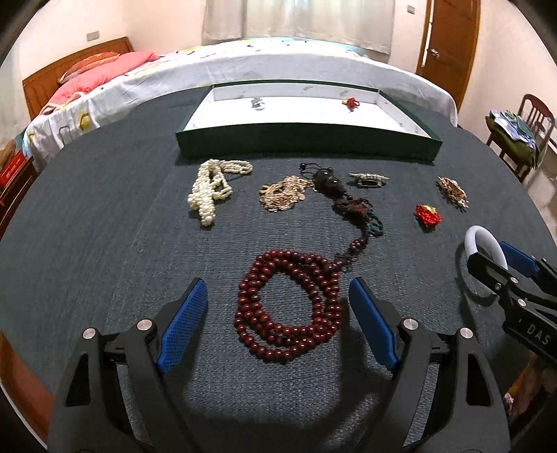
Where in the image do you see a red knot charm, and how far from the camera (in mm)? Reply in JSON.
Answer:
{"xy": [427, 214], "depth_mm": 158}

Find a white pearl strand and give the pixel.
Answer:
[212, 188]

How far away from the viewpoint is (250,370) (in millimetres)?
97

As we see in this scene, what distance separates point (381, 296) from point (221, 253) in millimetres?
112

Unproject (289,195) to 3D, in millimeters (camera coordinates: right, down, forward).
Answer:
(9, -24, 175)

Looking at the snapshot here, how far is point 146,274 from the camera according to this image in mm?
130

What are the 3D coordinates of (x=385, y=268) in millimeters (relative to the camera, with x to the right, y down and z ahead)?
(76, 31, 138)

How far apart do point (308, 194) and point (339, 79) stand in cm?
51.5

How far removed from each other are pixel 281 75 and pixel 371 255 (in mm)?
560

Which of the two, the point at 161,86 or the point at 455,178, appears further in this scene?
the point at 161,86

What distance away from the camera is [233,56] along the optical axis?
463mm

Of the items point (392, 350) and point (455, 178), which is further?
point (455, 178)

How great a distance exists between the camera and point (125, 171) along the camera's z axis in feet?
0.687

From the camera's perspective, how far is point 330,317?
113mm

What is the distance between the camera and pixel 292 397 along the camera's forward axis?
0.087 meters

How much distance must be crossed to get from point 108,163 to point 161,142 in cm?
8.8

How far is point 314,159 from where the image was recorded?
21.5 centimetres

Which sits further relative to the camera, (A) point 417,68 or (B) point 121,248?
(A) point 417,68

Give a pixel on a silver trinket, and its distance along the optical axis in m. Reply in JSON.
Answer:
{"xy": [257, 103], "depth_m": 0.306}

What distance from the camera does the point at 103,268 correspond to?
130 millimetres

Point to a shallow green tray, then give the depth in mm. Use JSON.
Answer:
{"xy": [306, 143], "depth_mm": 213}
